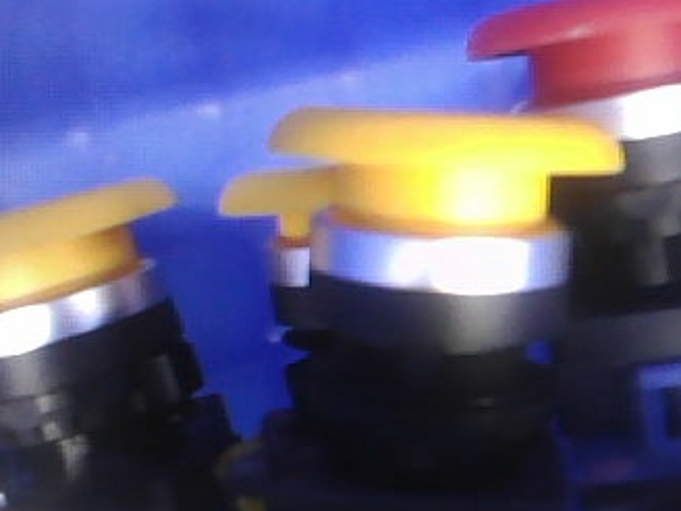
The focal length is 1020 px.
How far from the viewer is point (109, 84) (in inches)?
6.62

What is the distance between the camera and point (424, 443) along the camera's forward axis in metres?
0.10

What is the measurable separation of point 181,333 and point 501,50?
59mm

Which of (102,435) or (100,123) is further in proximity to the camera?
(100,123)

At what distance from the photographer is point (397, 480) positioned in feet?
0.35

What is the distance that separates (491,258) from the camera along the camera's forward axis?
10.2 centimetres

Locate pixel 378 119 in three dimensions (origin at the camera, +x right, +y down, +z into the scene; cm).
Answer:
(0.4, -1.3, 9.9)

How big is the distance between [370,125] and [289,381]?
34 mm

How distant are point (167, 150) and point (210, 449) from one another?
0.05 m

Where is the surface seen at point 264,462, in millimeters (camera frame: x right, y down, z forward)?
(-8, 22, 111)

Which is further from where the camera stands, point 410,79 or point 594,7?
point 410,79

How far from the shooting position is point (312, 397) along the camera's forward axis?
11.1 centimetres

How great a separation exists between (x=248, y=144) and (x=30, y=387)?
52 mm

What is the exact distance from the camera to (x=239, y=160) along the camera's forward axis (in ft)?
0.54

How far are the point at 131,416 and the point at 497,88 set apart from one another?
2.87 inches

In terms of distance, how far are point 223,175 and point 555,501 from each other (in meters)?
0.08

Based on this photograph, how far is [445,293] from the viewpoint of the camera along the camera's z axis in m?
0.10

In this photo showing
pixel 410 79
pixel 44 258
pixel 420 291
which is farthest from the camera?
pixel 410 79

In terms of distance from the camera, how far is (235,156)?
0.541 feet

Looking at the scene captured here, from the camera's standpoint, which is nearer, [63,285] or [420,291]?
[420,291]

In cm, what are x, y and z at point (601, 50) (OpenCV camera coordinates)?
(3.1, -2.5, 12.1)

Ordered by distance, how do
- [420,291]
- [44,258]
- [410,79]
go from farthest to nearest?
1. [410,79]
2. [44,258]
3. [420,291]

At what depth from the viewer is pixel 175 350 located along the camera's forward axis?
0.14 m
